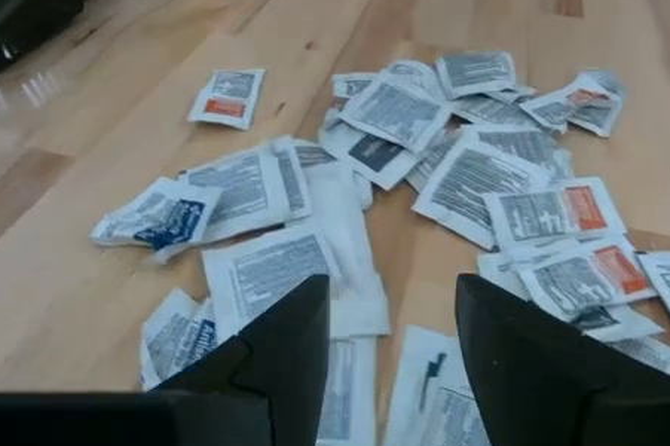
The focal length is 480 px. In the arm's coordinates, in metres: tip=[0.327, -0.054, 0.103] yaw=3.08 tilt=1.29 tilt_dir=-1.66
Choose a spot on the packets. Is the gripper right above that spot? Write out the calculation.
Packets: pixel (470, 180)
Going straight down, the gripper lands at: (364, 443)
Error right in the image ≈ 0.049 m
Error up in the image ≈ 0.116 m
Image right, in the arm's axes = (cos(yaw), sin(yaw)) = (cos(3.08), sin(3.08)) = (-0.998, 0.062)
Image up, in the arm's axes = (-sin(yaw), cos(yaw)) = (-0.062, -0.998)
Move = error right × image right + error up × image up = 0.049 × (-0.998, 0.062) + 0.116 × (-0.062, -0.998) = (-0.056, -0.113) m
Goal = tip + move = (0.327, -0.054) + (-0.056, -0.113) = (0.271, -0.167) m
Distance to move = √((-0.056)² + (-0.113)²) = 0.126 m
Lined up (within 0.02 m)? 0.126 ≥ 0.02, so no
